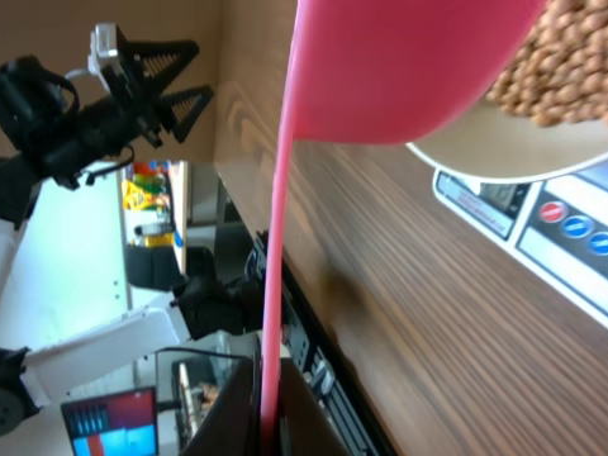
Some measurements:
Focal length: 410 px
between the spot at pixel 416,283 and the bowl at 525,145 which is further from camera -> The spot at pixel 416,283, by depth.
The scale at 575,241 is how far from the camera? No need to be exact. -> Around 22 cm.
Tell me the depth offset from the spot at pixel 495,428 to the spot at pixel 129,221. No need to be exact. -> 222 cm behind.
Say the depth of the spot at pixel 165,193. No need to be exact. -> Somewhere near 248 cm.
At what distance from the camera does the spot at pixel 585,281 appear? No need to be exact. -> It's about 21 cm away.
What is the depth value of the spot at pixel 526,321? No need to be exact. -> 27 cm.
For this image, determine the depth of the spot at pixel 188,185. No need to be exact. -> Approximately 236 cm.
